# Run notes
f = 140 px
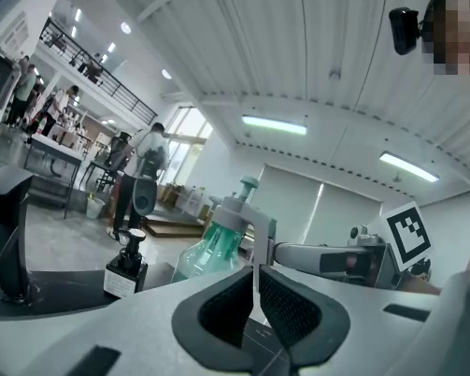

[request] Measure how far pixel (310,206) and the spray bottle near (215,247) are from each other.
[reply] Measured point to point, pixel (310,206) and the spray bottle near (215,247) are 12.0ft apart.
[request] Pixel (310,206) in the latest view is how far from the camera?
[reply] Pixel (310,206) in the latest view has a depth from the camera of 10.8ft.
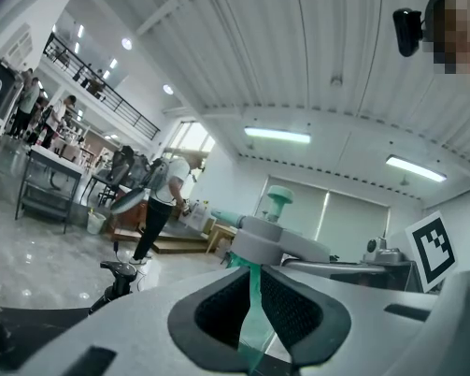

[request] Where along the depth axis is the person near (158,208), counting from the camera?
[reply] The z-distance from the camera to the person near (158,208) is 4.9ft.
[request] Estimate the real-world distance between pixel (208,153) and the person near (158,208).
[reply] Measured in 3D, the distance from pixel (208,153) to the person near (158,208) is 13.3ft.
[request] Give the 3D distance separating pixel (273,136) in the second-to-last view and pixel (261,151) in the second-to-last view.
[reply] The segment joining pixel (273,136) in the second-to-last view and pixel (261,151) in the second-to-last view has a length of 2.7ft.
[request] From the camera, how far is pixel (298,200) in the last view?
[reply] The camera sees pixel (298,200) in the last view at a depth of 11.3ft.
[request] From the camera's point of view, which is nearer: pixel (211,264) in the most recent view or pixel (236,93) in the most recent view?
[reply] Out of pixel (211,264) in the most recent view and pixel (236,93) in the most recent view, closest to the camera is pixel (236,93) in the most recent view.
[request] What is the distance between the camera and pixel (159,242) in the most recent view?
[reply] Pixel (159,242) in the most recent view has a depth from the camera of 7.4ft.
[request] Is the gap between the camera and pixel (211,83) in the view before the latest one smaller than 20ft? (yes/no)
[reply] yes
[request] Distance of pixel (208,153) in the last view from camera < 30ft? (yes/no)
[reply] yes
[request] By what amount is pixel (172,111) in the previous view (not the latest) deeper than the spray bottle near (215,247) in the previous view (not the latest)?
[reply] Taking the spray bottle near (215,247) in the previous view (not the latest) as the reference, pixel (172,111) in the previous view (not the latest) is farther away by 21.1ft.
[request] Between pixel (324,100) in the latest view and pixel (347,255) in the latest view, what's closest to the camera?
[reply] Between pixel (324,100) in the latest view and pixel (347,255) in the latest view, the lens is nearest to pixel (324,100) in the latest view.
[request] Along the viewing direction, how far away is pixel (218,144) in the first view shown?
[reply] The estimated depth of pixel (218,144) in the first view shown from the camera is 15.3ft.
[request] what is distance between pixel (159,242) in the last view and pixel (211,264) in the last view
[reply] The Euclidean distance from pixel (159,242) in the last view to pixel (211,264) in the last view measures 3.5ft.
